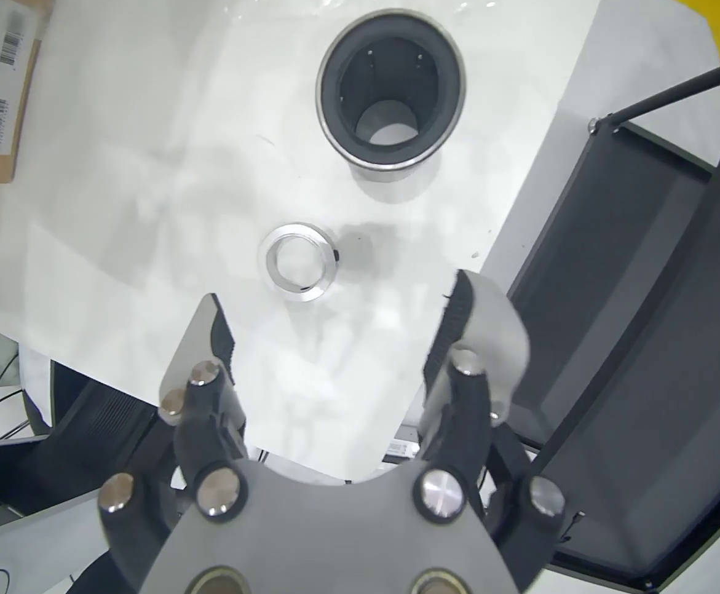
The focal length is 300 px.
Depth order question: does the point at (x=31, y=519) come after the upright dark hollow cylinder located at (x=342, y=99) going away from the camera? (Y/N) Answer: Y
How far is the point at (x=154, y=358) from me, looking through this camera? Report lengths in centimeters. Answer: 22.2 centimeters
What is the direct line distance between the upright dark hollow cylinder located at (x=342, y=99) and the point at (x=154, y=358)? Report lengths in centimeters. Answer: 23.2 centimeters
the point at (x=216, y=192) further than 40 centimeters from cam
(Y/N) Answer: N
